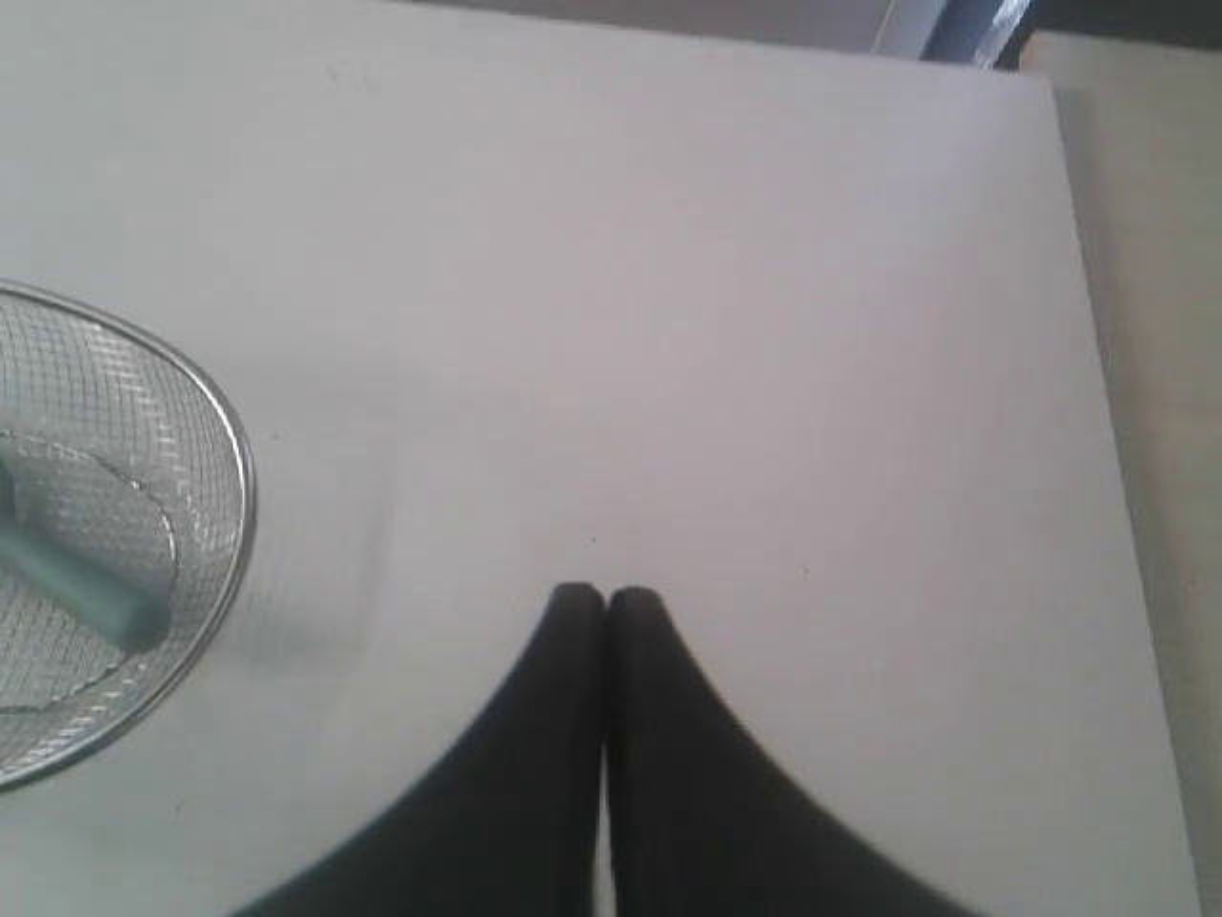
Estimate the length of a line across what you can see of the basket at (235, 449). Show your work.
Physical size ~ 17.8 cm
Edge pixels: (127, 323), (127, 728)
Size in the image = 728 - 323 = 405 px
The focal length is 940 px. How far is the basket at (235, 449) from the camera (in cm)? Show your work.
Depth = focal length * physical size / size in the image = 940 * 17.8 / 405 = 41.3 cm
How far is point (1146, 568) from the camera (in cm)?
47.7
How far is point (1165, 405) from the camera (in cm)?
52.3
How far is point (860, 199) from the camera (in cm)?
56.9
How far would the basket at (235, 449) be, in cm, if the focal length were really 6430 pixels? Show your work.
Depth = focal length * physical size / size in the image = 6430 * 17.8 / 405 = 282.6 cm
